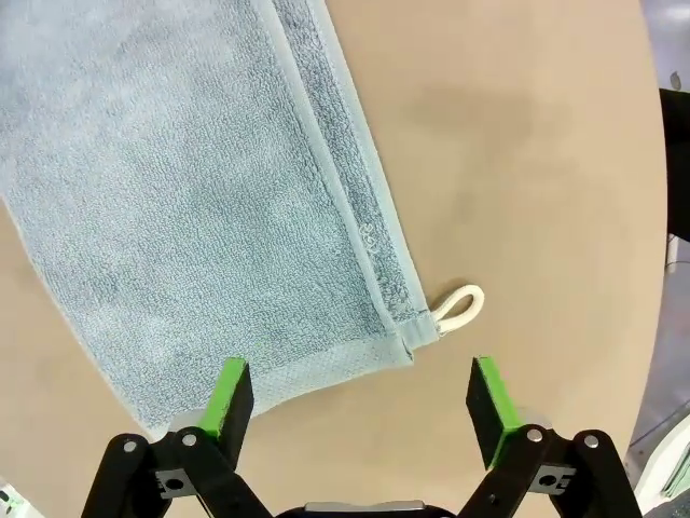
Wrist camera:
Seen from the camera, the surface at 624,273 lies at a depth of 21.7 centimetres.
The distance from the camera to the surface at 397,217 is 17.9 centimetres.
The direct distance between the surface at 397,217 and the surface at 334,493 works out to 20.4 centimetres.
